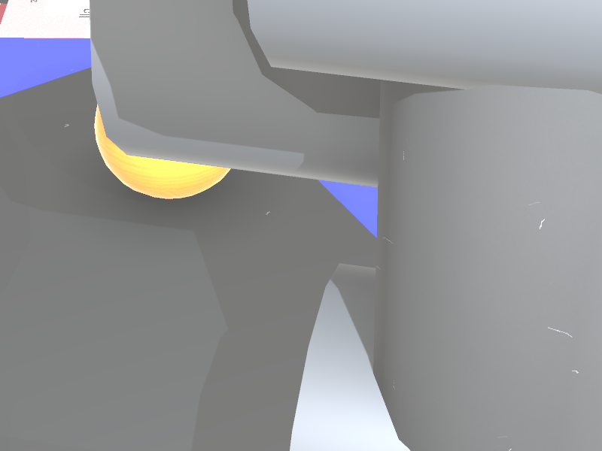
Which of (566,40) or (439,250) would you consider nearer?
(566,40)

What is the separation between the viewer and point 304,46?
0.26 metres

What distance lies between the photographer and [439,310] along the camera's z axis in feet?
1.07

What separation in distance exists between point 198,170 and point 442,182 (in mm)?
435

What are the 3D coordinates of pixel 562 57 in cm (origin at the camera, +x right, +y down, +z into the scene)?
(4.7, -3.0, 24.8)

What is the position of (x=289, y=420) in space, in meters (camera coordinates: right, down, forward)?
(-0.005, 0.090, 0.640)

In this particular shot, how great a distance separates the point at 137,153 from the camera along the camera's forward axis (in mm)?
441

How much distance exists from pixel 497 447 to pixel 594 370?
37 millimetres

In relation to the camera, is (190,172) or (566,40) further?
(190,172)

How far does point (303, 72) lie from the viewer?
1.207ft

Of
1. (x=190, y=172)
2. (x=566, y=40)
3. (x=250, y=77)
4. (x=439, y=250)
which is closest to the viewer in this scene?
(x=566, y=40)

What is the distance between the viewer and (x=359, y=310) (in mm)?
396

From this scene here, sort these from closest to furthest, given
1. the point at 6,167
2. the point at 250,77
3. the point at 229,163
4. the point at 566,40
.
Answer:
the point at 566,40
the point at 250,77
the point at 229,163
the point at 6,167

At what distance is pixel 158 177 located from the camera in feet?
2.37

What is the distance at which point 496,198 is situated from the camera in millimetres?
290

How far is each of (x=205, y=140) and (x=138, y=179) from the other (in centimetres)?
31.9

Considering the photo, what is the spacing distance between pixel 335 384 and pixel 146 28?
113 millimetres

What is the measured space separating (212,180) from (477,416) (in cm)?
41.3

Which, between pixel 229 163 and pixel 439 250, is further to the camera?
pixel 229 163

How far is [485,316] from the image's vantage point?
315mm

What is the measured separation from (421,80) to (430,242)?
5.1 cm

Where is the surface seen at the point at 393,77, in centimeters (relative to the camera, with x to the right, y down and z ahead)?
(1.8, -3.0, 27.5)

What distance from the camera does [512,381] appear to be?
32.8cm
